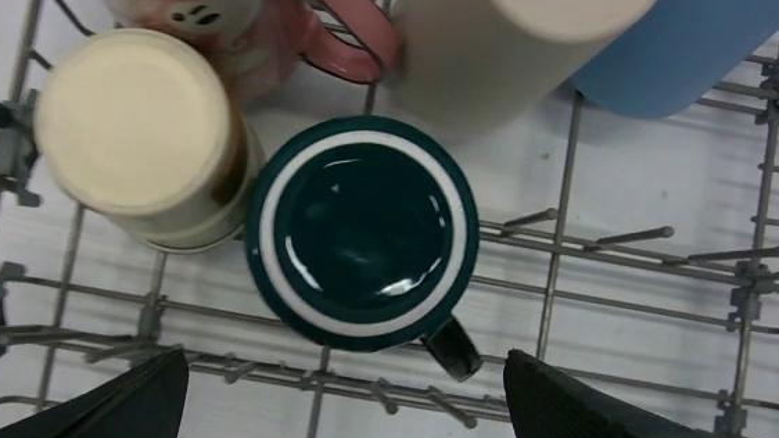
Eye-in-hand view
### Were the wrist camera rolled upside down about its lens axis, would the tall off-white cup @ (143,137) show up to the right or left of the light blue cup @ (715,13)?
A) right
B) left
A

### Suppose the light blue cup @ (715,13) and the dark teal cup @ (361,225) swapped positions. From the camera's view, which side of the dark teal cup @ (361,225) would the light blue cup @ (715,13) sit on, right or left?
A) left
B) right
A

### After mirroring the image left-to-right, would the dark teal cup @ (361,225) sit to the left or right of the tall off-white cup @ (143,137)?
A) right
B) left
B

